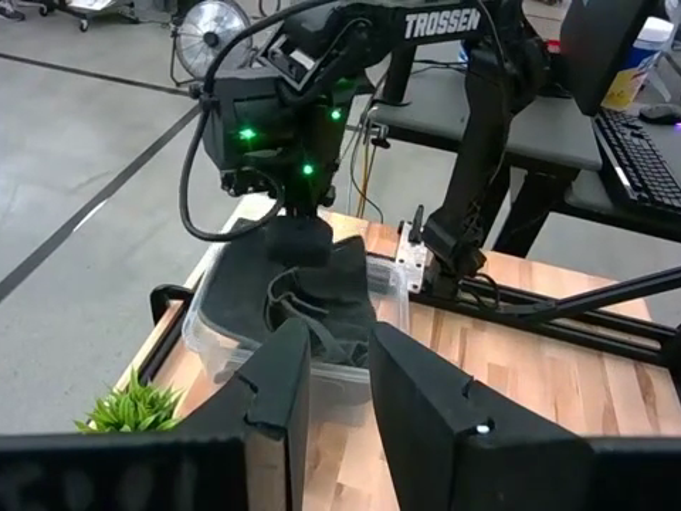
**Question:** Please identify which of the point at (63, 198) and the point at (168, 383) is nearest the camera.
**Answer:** The point at (168, 383)

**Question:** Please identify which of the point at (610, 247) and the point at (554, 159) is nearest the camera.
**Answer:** The point at (554, 159)

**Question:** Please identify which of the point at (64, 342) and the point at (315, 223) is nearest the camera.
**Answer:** The point at (315, 223)

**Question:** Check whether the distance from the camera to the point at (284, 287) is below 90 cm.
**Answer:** Yes

